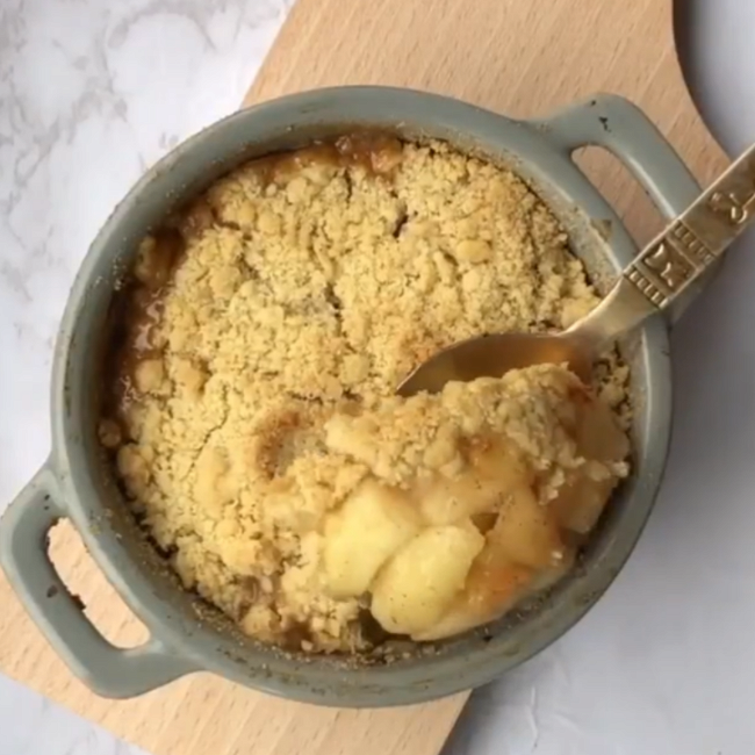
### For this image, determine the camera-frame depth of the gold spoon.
431 mm

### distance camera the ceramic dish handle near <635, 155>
432 mm

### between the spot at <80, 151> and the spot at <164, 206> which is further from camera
The spot at <80, 151>

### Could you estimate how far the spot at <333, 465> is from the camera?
409 mm

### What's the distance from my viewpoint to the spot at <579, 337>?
433 mm

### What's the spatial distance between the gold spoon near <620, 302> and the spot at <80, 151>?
152 mm

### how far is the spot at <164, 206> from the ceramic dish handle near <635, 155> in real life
100 mm

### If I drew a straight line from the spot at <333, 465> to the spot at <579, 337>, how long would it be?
62 mm

